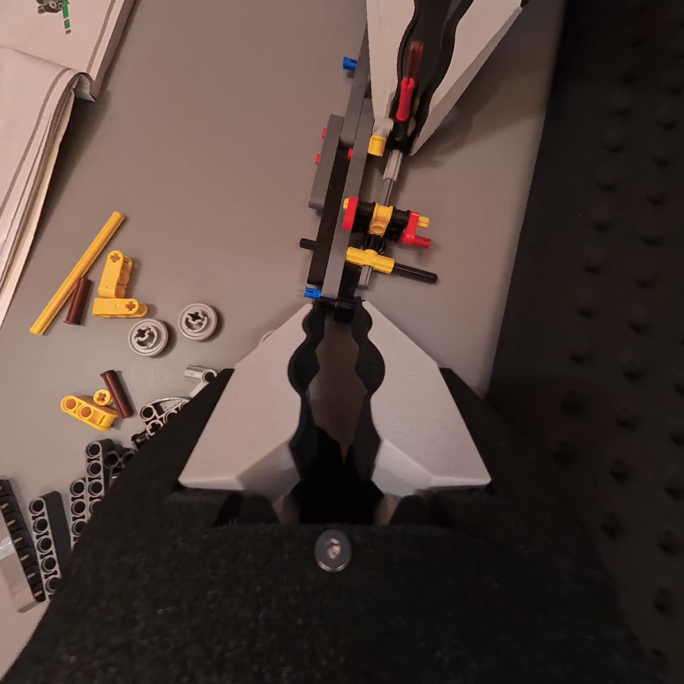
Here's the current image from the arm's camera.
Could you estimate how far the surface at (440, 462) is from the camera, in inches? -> Around 2.7 in.
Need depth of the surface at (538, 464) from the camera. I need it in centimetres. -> 6.8 cm, roughly.
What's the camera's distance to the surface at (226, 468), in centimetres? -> Roughly 6.6 cm from the viewpoint.
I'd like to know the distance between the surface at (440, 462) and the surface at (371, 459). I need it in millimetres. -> That's roughly 16 mm.
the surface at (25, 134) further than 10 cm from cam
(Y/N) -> Y
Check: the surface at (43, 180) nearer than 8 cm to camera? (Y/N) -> N
